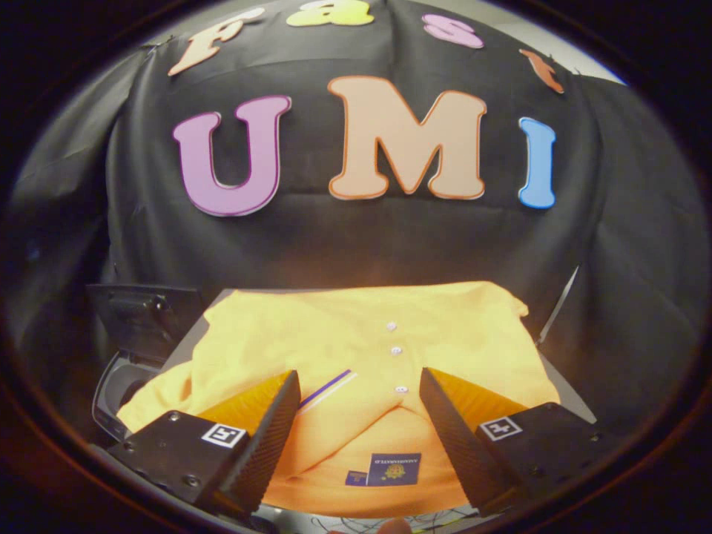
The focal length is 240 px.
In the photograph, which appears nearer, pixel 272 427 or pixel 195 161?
pixel 272 427

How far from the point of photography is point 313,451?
10.2cm

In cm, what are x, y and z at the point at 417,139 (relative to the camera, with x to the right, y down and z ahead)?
(14.0, -34.7, 48.6)

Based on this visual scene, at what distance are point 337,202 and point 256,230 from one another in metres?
0.215

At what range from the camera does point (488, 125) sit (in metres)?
0.453

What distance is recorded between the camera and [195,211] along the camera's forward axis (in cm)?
52.6

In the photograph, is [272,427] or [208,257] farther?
[208,257]

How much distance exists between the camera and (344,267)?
614 mm

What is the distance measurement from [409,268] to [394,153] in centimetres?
33.0

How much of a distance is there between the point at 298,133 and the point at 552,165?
0.690m

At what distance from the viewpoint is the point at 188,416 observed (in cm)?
6.3

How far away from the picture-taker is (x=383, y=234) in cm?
58.0

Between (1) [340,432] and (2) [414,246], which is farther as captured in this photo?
(2) [414,246]

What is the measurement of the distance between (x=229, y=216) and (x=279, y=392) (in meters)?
0.553

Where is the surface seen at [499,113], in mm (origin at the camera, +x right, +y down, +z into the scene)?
(370, -470, 428)

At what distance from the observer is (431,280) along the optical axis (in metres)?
0.639

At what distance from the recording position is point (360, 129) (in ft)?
1.558

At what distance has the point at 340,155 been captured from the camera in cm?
50.0

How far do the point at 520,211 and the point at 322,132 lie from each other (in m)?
0.564

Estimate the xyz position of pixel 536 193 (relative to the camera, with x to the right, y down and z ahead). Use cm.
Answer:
(50.4, -24.4, 51.8)

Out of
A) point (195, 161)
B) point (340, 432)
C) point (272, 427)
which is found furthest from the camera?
point (195, 161)

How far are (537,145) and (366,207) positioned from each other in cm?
54.3

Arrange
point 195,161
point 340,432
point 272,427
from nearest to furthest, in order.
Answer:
point 272,427
point 340,432
point 195,161
